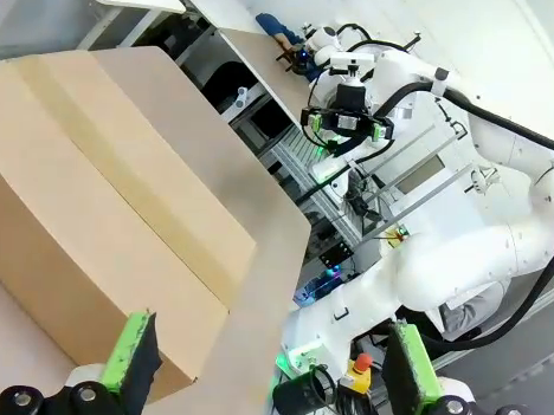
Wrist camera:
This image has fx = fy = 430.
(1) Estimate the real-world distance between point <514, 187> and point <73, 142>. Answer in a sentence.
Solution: The segment joining point <514, 187> and point <73, 142> has a length of 3.28 m.
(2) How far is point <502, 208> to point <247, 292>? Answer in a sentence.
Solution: The distance separating point <502, 208> and point <247, 292> is roughly 2.97 m.
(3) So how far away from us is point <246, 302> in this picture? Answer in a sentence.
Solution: The image puts point <246, 302> at a depth of 0.66 m.
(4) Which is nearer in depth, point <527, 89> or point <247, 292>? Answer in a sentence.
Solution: Measured from the camera, the closer of point <527, 89> and point <247, 292> is point <247, 292>.
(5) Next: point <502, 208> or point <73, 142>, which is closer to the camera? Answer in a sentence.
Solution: Of point <502, 208> and point <73, 142>, the lower depth value goes to point <73, 142>.
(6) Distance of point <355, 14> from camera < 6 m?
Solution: yes
